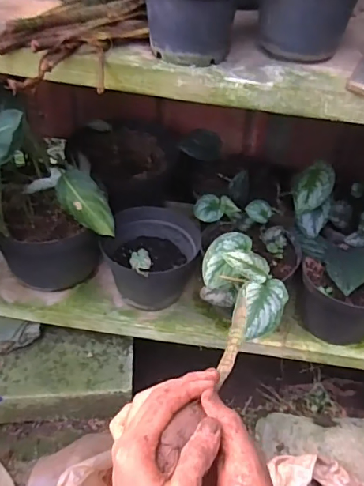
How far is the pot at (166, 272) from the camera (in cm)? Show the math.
Opposite edges: (150, 206), (150, 311)
Real span ≈ 19.5 cm
Apparent span = 311 - 206 = 105 px
Focal length ≈ 480 px
Distance = focal length × real span / apparent span = 480 × 19.5 / 105 = 89.1 cm
